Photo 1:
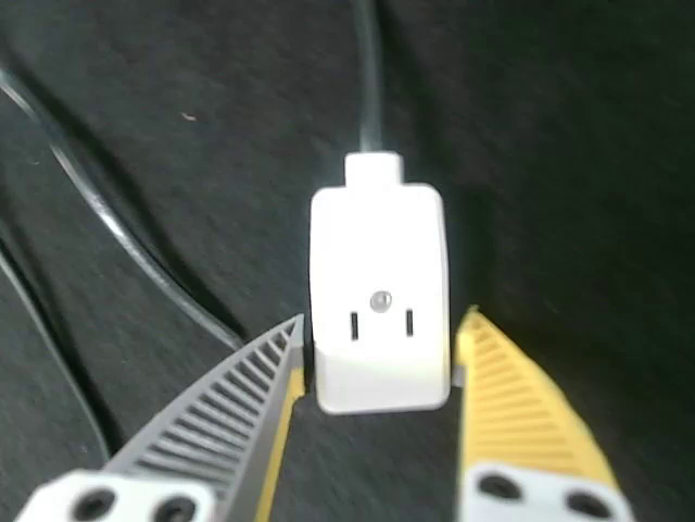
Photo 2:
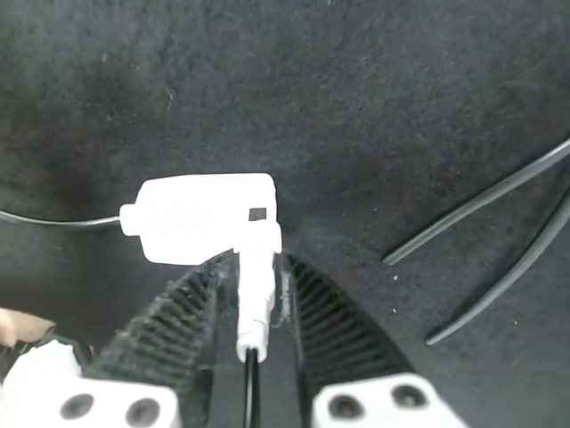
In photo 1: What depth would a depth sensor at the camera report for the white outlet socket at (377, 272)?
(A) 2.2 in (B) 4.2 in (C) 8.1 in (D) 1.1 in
B
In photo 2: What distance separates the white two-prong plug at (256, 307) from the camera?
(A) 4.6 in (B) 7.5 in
A
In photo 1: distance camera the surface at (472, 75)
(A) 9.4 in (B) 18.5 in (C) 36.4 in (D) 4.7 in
D
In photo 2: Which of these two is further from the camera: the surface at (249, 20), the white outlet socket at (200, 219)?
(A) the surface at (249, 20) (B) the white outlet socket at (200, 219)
B
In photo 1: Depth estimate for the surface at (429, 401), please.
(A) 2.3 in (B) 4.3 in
B
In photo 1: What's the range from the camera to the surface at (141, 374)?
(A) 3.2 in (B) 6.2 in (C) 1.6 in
B
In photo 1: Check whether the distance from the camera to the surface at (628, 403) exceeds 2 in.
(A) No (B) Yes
B
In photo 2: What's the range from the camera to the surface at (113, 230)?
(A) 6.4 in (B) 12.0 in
A
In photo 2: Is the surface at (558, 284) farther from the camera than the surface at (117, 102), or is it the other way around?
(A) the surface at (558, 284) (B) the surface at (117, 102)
A
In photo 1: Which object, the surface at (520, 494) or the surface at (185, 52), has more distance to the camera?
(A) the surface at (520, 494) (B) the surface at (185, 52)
B
